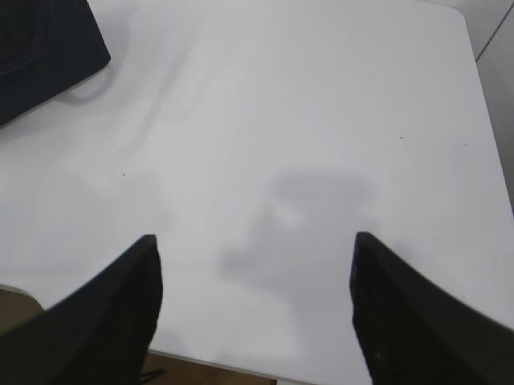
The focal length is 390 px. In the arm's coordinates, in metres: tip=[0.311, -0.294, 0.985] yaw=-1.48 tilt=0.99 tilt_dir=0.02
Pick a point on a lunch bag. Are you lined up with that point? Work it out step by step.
Lunch bag: at (40, 48)
Spot straight below the gripper: (219, 364)
Gap right in the image ≈ -0.183 m
Gap up in the image ≈ 0.267 m
Image right, in the arm's axes = (cos(yaw), sin(yaw)) = (cos(-1.48), sin(-1.48)) = (0.091, -0.996)
Image up, in the arm's axes = (-sin(yaw), cos(yaw)) = (0.996, 0.091)
Move = gap right · image right + gap up · image up = -0.183 · (0.091, -0.996) + 0.267 · (0.996, 0.091) = (0.249, 0.207) m
Goal = tip + move = (0.311, -0.294) + (0.249, 0.207) = (0.560, -0.087) m
Length of the move = √(0.249² + 0.207²) = 0.324 m
Lined up (within 0.02 m)? 0.324 ≥ 0.02, so no
